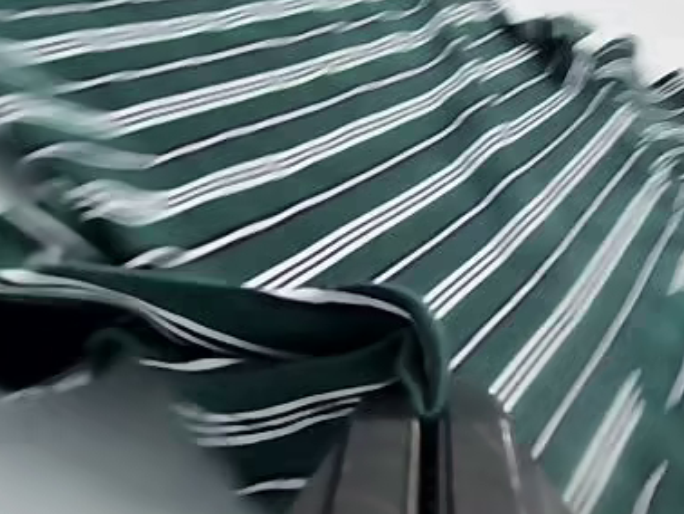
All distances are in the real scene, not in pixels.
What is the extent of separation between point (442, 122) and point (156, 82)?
11.0 cm

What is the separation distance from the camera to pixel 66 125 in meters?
0.173

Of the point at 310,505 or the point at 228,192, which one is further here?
the point at 228,192

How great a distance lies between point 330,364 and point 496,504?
0.131 feet

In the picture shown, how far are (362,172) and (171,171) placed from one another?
0.057 metres

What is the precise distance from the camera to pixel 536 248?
217mm

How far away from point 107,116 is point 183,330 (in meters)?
0.097

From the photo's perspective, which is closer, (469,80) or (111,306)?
(111,306)

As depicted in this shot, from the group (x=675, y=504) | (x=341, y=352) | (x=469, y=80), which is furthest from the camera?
(x=469, y=80)

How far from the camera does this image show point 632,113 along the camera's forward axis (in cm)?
32.9

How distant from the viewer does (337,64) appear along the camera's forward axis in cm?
24.5

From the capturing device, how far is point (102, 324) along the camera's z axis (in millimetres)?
100

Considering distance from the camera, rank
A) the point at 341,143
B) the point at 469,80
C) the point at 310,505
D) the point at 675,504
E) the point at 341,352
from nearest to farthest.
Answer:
the point at 310,505
the point at 341,352
the point at 675,504
the point at 341,143
the point at 469,80

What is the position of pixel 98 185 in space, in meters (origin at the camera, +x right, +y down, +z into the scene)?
(-0.064, -0.018, 0.161)

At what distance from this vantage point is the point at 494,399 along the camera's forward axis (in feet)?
0.258

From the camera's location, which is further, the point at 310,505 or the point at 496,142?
the point at 496,142

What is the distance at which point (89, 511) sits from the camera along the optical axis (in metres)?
0.120

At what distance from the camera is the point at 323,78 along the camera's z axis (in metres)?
0.231

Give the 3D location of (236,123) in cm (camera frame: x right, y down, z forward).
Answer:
(-3.4, -4.2, 19.5)

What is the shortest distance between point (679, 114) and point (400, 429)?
361 millimetres

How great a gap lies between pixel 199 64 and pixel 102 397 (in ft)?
0.427

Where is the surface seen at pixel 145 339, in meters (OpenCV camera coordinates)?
(-0.034, 0.015, 0.099)

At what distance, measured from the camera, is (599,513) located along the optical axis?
129 mm
